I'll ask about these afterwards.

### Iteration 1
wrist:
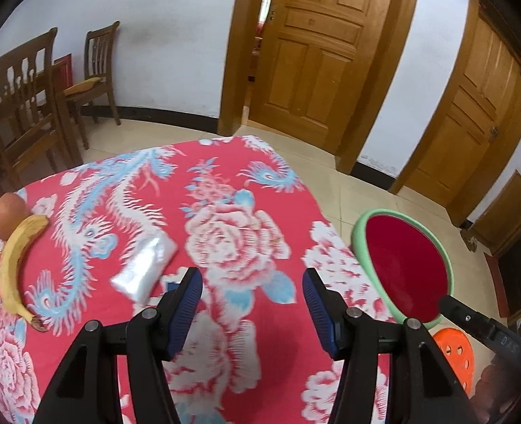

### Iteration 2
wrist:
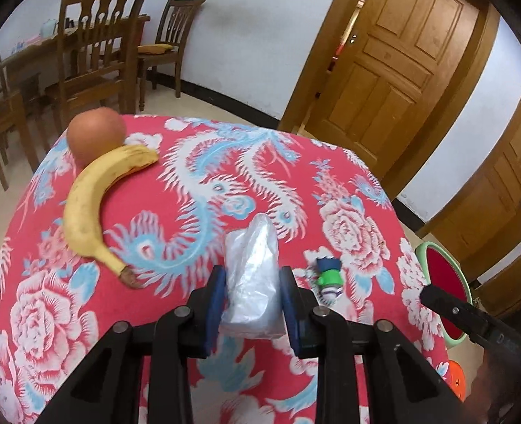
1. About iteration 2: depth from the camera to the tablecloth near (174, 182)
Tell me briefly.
Looks like 0.220 m.
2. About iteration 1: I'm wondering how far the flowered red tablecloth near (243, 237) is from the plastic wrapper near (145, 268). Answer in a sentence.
My estimate is 0.115 m.
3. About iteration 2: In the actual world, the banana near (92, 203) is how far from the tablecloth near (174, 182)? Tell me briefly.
Roughly 0.097 m in a straight line.
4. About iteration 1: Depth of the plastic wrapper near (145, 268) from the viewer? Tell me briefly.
0.167 m or so.
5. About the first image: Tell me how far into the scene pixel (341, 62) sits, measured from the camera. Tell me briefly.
Depth: 1.083 m.
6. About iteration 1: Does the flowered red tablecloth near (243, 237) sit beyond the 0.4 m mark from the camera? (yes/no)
No
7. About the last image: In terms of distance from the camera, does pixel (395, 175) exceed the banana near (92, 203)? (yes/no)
Yes
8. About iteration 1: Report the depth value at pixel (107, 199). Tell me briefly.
Around 0.238 m.
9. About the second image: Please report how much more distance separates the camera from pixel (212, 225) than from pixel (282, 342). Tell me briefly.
Roughly 0.053 m farther from the camera.
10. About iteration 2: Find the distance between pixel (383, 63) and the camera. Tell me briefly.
1.037 m or so.
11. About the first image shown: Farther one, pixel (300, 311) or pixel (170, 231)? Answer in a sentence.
I'd go with pixel (170, 231).
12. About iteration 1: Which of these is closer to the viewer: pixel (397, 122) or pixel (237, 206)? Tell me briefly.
pixel (237, 206)
